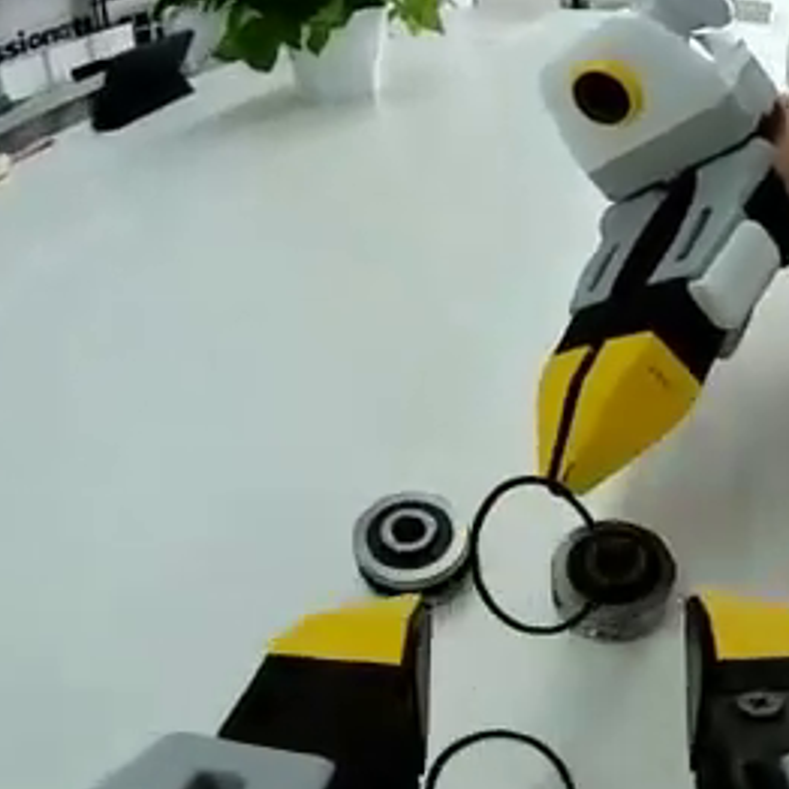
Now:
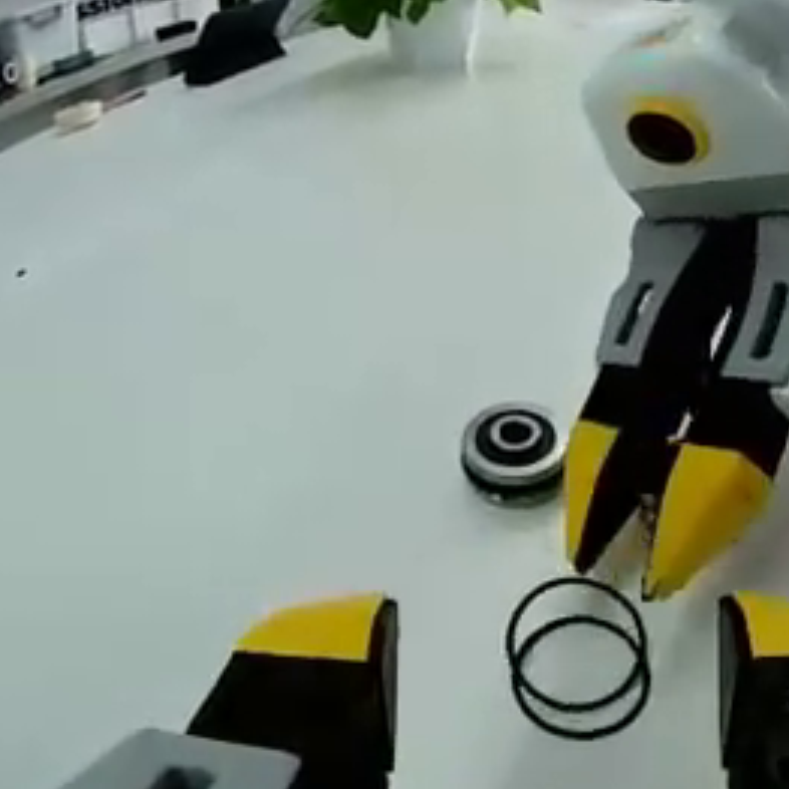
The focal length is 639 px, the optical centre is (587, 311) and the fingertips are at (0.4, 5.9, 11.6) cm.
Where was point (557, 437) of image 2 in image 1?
[455, 530]
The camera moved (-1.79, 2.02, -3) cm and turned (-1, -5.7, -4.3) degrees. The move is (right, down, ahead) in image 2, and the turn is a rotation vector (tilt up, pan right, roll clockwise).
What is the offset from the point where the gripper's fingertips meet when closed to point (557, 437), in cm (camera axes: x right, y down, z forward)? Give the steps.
Match in image 1: (455, 530)
Lens distortion: too large to triangulate
Estimated depth ≈ 24.6 cm
Right of the camera ≈ -1.2 cm
Down from the camera ≈ 5.0 cm
From the fingertips = (right, down, depth) - fingertips = (-1.2, 5.0, 24.6) - (0.4, 5.9, 11.6) = (-1.6, -0.9, 13.0) cm
Between the fingers? no
